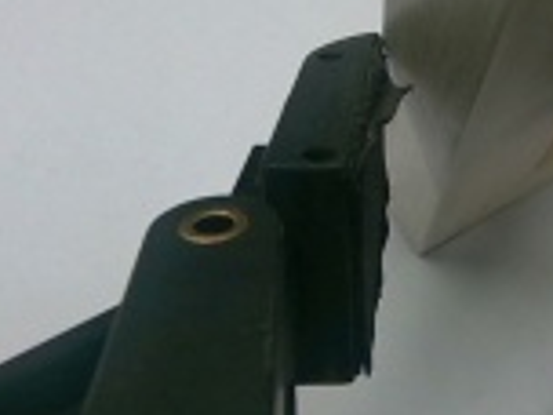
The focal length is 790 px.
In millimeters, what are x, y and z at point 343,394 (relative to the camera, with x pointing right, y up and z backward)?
(14, -36, -158)

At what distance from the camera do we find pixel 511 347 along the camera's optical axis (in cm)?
15.3

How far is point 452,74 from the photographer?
0.309 feet

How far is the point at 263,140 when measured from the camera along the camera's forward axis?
0.640 ft

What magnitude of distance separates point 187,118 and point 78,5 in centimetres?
6.0

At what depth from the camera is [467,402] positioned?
0.150 m

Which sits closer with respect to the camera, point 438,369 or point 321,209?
point 321,209

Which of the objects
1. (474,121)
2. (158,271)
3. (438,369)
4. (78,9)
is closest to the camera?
(158,271)

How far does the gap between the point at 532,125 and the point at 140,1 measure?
15.0cm

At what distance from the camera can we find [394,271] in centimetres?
16.8

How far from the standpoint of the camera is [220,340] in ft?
0.214

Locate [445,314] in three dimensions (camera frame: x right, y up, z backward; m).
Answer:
(0.035, -0.022, -0.160)

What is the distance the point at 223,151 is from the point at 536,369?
9.0cm

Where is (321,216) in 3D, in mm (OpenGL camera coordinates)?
(5, -1, -83)

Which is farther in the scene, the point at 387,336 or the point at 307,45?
the point at 307,45

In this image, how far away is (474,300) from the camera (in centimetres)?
16.0

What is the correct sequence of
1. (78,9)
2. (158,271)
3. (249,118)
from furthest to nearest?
(78,9) → (249,118) → (158,271)

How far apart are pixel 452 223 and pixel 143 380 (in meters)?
0.106

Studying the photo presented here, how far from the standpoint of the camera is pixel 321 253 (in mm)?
84

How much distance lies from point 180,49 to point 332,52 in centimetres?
11.4

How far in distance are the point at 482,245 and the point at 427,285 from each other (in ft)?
0.048

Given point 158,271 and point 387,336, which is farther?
point 387,336

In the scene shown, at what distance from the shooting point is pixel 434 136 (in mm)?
114
